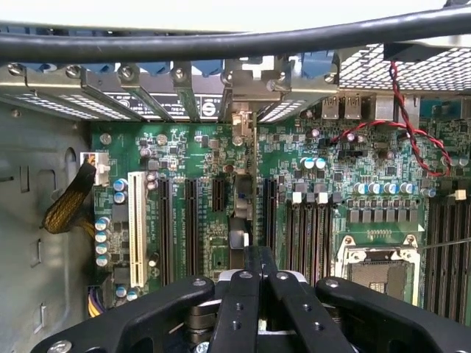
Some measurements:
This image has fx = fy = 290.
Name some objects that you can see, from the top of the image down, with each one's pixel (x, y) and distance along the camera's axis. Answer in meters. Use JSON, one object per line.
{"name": "white PCI slot", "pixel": [136, 180], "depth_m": 0.212}
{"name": "black memory slot", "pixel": [270, 186], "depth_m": 0.227}
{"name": "black memory slot", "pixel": [191, 190], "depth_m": 0.222}
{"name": "black memory slot", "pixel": [289, 205], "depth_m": 0.233}
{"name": "black memory slot", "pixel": [310, 207], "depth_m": 0.227}
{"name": "black memory slot", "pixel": [305, 208], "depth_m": 0.228}
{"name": "green motherboard", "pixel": [360, 209], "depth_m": 0.239}
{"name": "black memory slot", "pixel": [165, 212], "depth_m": 0.222}
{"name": "black memory slot", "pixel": [327, 224], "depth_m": 0.234}
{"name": "black memory slot", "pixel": [295, 237], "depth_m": 0.234}
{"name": "black memory slot", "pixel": [319, 239], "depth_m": 0.236}
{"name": "black memory slot", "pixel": [316, 246], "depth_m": 0.236}

